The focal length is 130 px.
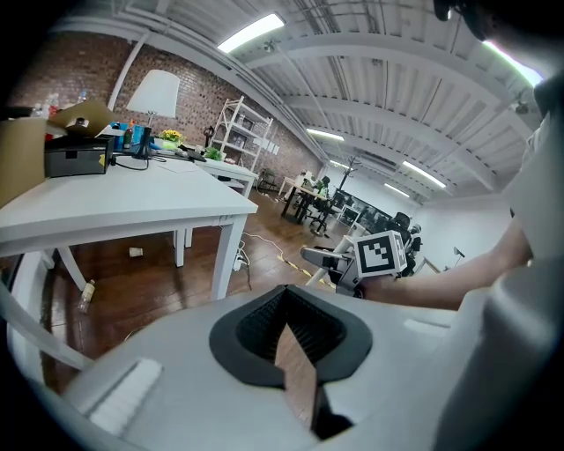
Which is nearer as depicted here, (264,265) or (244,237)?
(264,265)

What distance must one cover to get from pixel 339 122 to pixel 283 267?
14.067 ft

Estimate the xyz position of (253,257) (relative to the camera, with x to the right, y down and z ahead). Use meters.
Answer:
(-0.296, 0.372, 1.337)

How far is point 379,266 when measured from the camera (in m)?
0.17

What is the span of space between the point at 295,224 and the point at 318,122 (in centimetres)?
372.5

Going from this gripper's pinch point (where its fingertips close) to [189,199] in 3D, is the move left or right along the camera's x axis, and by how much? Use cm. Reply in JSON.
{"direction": "left", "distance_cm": 21.4}

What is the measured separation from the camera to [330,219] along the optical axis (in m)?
4.78

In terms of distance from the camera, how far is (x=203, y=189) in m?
0.35

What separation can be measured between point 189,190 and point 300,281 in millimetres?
1280

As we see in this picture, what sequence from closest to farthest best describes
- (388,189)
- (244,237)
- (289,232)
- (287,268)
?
(287,268), (244,237), (289,232), (388,189)

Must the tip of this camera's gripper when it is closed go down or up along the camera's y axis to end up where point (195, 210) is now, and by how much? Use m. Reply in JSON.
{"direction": "up", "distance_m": 0.077}

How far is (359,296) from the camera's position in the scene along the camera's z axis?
20.5cm

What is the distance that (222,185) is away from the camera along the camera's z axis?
0.47 m

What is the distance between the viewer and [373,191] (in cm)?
491.9

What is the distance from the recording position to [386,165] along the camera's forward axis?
3.81 meters

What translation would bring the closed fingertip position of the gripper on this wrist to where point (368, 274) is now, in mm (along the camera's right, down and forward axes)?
(126, 28, 68)

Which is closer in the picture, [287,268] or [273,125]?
[287,268]

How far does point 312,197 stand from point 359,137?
2.96 m

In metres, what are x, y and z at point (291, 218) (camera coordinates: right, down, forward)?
(0.212, -0.066, 3.034)

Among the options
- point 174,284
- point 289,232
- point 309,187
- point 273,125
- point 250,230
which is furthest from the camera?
point 273,125

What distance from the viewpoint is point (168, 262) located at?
2.733 feet

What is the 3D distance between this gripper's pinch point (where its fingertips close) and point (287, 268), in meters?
1.37

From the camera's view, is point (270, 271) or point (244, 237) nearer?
point (270, 271)

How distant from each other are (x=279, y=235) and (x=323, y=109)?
120.05 inches

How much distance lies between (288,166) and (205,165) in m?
4.79

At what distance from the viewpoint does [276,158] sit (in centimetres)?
443.6

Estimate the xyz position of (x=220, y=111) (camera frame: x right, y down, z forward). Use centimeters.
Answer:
(-135.1, -244.2, 229.6)
